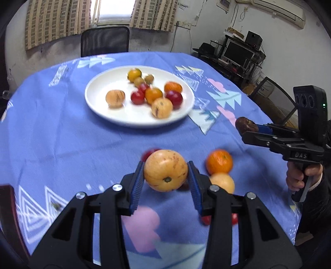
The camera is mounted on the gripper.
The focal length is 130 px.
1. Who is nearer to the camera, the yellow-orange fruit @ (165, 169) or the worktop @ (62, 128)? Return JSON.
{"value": "yellow-orange fruit"}
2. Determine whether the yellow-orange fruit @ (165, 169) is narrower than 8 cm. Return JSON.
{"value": true}
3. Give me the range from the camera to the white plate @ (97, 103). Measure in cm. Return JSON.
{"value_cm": 24}
